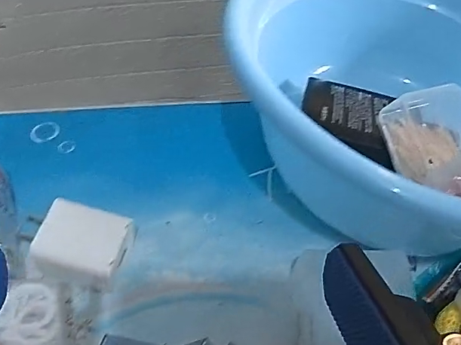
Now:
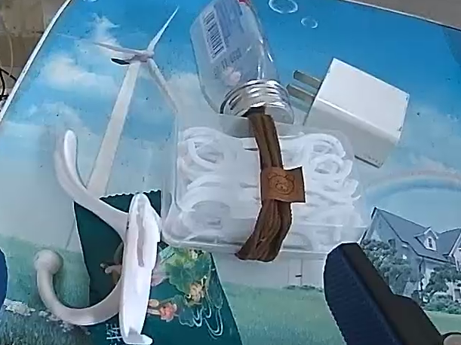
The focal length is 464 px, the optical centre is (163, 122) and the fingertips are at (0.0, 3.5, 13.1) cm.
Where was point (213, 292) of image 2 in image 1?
out of view
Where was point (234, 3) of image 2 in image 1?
out of view
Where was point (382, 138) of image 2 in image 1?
[93, 274]
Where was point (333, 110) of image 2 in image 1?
[46, 256]
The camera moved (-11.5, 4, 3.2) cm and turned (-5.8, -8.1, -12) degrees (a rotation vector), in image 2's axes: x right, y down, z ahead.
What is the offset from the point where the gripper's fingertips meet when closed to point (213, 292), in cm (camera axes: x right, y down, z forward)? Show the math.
In image 1: out of view, so can't triangulate
Estimated depth ≈ 16.1 cm
Right of the camera ≈ 1.8 cm
Down from the camera ≈ 6.2 cm
From the fingertips = (right, down, depth) − fingertips = (1.8, 6.2, 16.1) − (0.0, 3.5, 13.1) = (1.8, 2.7, 3.0) cm
Between the fingers? no
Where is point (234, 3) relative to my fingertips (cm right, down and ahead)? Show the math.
In image 1: out of view, so can't triangulate
Estimated depth ≈ 22.9 cm
Right of the camera ≈ 3.6 cm
Down from the camera ≈ -6.1 cm
From the fingertips = (right, down, depth) − fingertips = (3.6, -6.1, 22.9) − (0.0, 3.5, 13.1) = (3.6, -9.6, 9.8) cm
Between the fingers? no
